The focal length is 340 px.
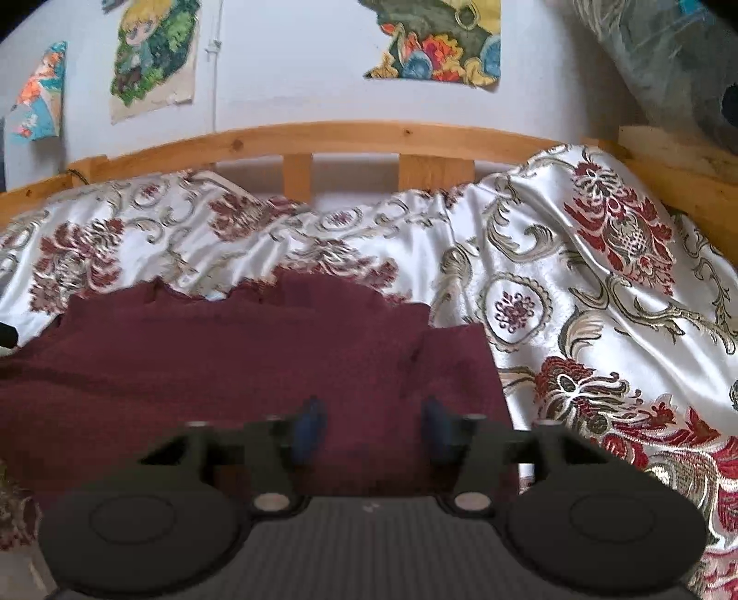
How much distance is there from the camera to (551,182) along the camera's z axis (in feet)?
1.022

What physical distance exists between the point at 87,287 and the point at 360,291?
36.5 cm

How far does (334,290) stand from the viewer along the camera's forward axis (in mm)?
275

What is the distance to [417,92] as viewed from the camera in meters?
0.475

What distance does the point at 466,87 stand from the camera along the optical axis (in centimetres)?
46.1

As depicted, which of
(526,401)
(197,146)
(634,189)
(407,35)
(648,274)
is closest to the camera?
(526,401)

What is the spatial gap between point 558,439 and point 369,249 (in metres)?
0.295

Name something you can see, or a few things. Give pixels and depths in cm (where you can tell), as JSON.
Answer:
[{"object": "garment", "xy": [240, 364]}, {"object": "wooden bed rail", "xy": [369, 139], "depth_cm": 46.2}, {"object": "bedspread", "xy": [609, 295], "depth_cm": 22.2}]

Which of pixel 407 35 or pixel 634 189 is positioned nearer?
pixel 634 189

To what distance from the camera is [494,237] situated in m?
0.311

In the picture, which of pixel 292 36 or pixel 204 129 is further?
pixel 204 129

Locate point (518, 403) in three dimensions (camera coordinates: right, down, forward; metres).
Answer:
(0.089, 0.051, 0.194)

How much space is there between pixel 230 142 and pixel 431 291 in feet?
1.444

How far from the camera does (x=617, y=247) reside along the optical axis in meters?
0.259

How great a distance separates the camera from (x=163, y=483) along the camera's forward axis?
0.178 feet

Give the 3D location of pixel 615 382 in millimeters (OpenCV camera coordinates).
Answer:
(136, 35, 156)

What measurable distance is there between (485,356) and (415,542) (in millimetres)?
146

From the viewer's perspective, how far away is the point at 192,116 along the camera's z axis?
0.510m
